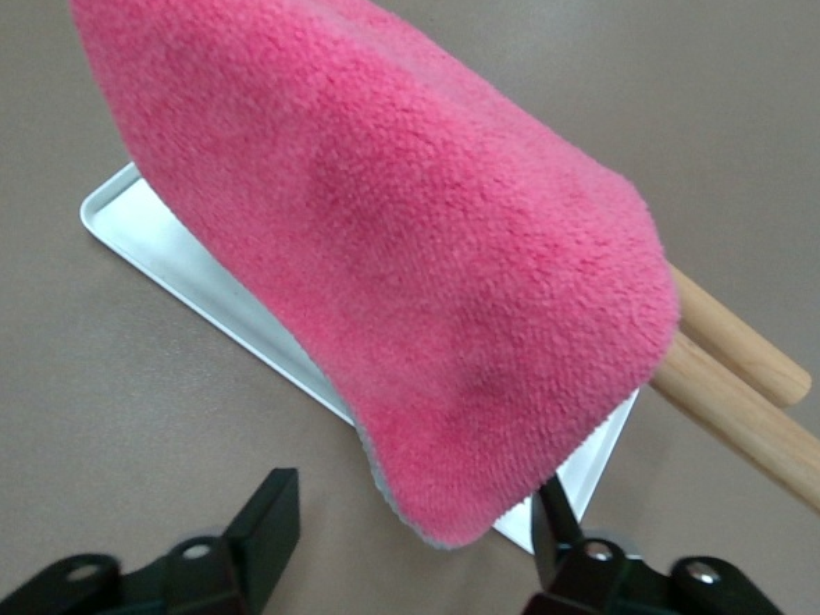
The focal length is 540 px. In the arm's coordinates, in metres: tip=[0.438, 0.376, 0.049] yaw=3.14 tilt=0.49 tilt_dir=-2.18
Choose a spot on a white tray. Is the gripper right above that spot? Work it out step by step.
White tray: at (125, 214)
Going straight down, the gripper lands at: (415, 490)
Offset right in the picture ≈ -0.108 m
Offset up in the picture ≈ 0.108 m
Picture right, in the arm's axes = (cos(yaw), sin(yaw)) = (cos(3.14), sin(3.14)) = (-1.000, 0.002)
Picture up, in the arm's axes = (-sin(yaw), cos(yaw)) = (-0.002, -1.000)
Move = offset right × picture right + offset up × picture up = -0.108 × (-1.000, 0.002) + 0.108 × (-0.002, -1.000) = (0.108, -0.108) m
Target = tip + move = (0.438, 0.376) + (0.108, -0.108) = (0.546, 0.268) m
Distance to move = √(0.108² + (-0.108)²) = 0.153 m
Lined up (within 0.02 m)? 0.153 ≥ 0.02, so no
